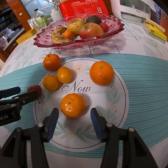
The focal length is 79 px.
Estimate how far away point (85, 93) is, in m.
0.149
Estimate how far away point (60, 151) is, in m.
0.111
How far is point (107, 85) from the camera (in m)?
0.133
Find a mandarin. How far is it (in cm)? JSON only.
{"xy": [72, 105], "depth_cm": 11.0}
